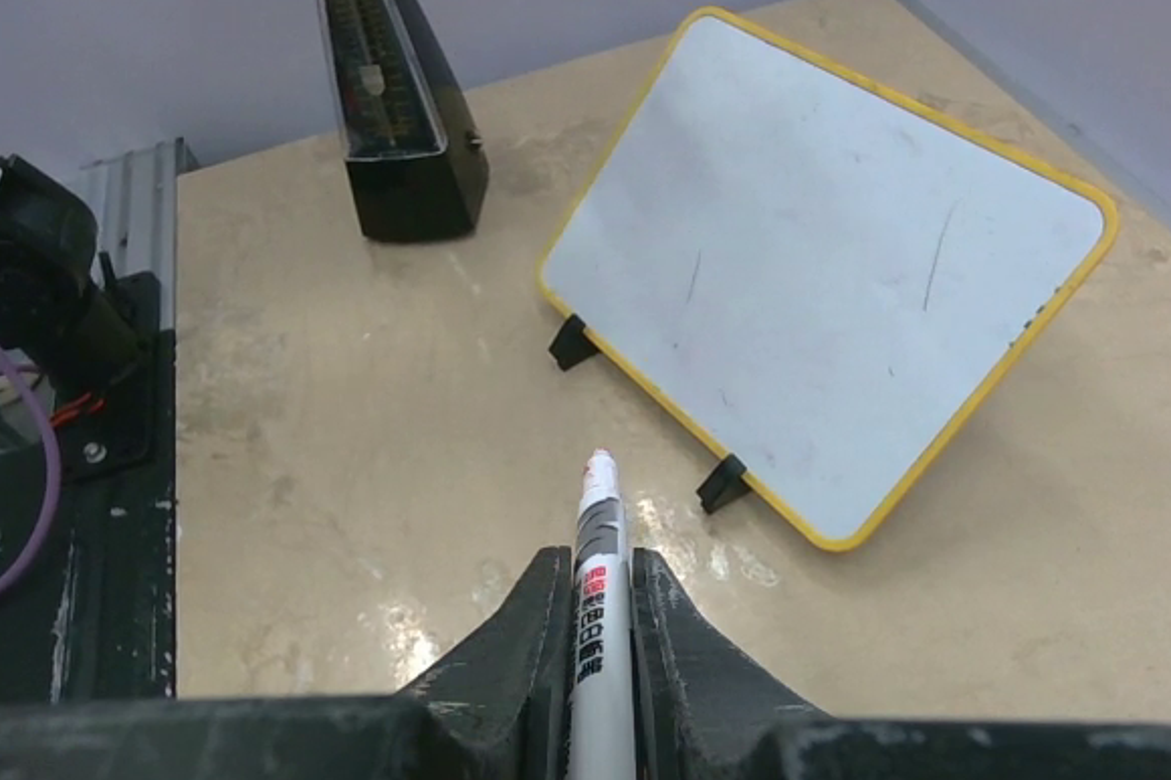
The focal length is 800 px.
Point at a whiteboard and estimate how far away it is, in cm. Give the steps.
Position in the image: (818, 267)
Edge pixels: (669, 407), (921, 107)
Apparent span = sqrt((921 - 669)**2 + (407 - 107)**2) = 392 px
Physical span ~ 20.8 cm
Distance from the camera = focal length * physical span / apparent span = 800 * 20.8 / 392 = 42.4 cm
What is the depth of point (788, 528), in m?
0.452
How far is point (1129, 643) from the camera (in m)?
0.394
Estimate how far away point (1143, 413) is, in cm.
46.8
